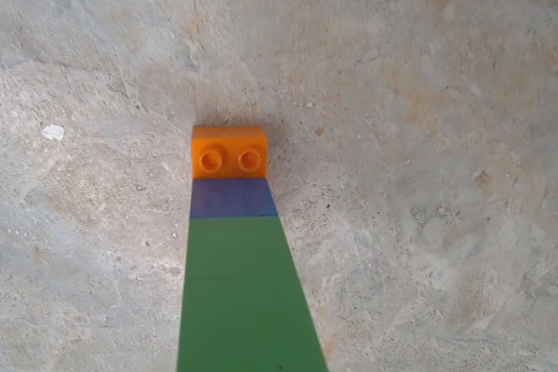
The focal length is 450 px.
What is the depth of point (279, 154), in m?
0.210
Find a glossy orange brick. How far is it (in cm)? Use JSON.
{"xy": [229, 150], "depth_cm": 18.9}
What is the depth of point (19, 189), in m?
0.205
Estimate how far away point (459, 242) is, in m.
0.239
